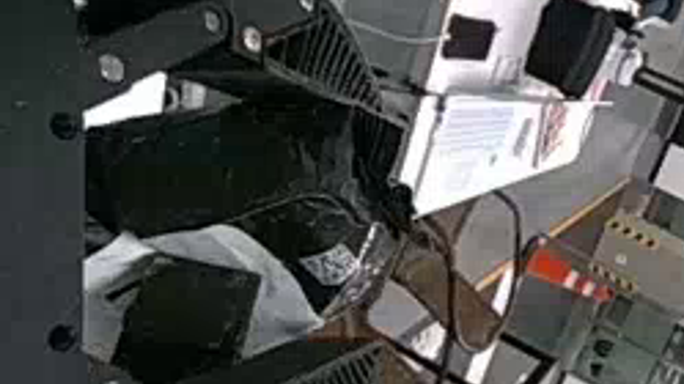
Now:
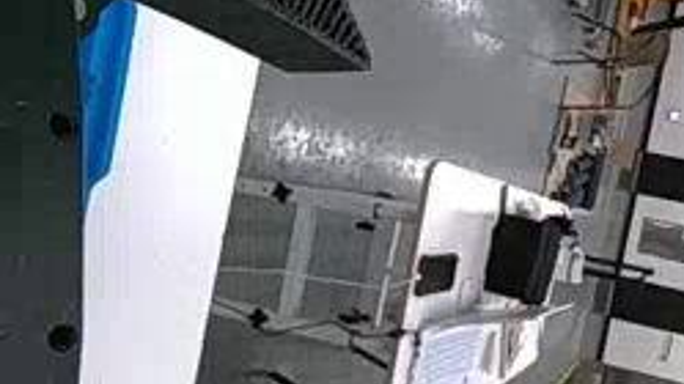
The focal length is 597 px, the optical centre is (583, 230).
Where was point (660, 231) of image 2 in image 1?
out of view
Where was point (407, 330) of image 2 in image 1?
[431, 92]
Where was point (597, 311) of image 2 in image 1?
[658, 132]
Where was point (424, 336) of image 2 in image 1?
[449, 102]
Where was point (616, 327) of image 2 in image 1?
[674, 153]
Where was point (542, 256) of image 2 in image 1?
[590, 47]
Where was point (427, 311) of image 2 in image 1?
[455, 77]
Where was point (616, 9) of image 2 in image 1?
out of view
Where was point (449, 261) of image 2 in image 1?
[485, 29]
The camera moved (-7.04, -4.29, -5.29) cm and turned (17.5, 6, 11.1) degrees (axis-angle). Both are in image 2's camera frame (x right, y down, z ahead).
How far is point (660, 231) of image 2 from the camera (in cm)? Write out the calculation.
Match in image 1: out of view, so can't triangulate
Depth by eye ≈ 997.4 cm
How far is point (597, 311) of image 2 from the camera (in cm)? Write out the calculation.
Match in image 1: (658, 132)
Lens distortion: small
Corrected for the turn = (658, 132) rotated by (-17.5, -6, -11.1) degrees = (592, 308)
Disparity in x = 592 - 597 = -5 px, too small to triangulate
Depth by eye ≈ 1007.9 cm
